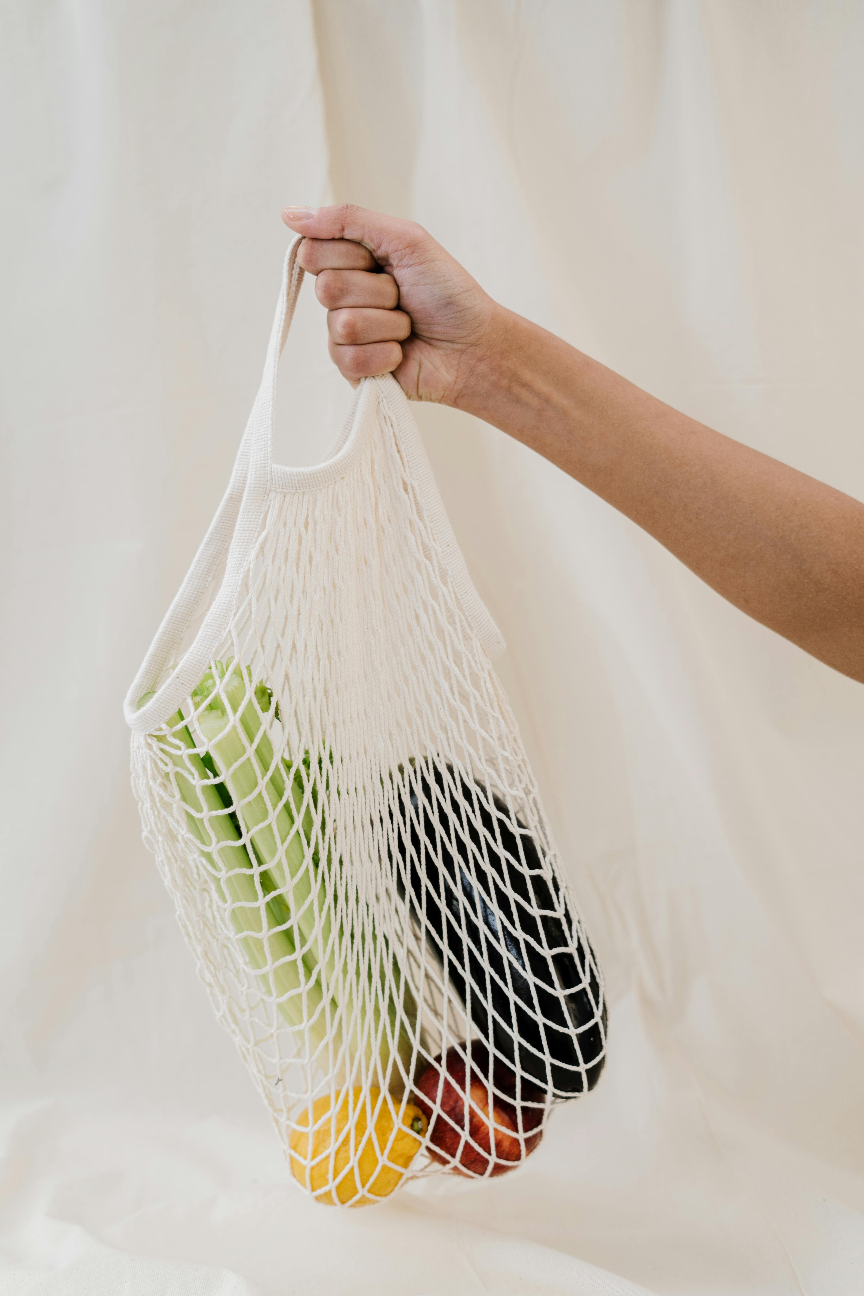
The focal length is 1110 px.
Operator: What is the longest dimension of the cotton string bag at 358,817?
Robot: Approximately 46.8 cm.
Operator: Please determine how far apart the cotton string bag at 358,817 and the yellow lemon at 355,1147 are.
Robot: Approximately 17.0 cm.
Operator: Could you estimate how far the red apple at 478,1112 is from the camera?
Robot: Approximately 57.4 cm.
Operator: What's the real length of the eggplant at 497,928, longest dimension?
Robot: Approximately 19.2 cm.
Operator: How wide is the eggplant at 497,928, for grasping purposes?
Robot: Approximately 7.2 cm.
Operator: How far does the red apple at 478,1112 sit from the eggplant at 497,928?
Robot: Approximately 9.9 cm.
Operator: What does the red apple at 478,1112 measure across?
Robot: Approximately 7.0 cm.
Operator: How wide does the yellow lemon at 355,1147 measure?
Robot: Approximately 5.8 cm.
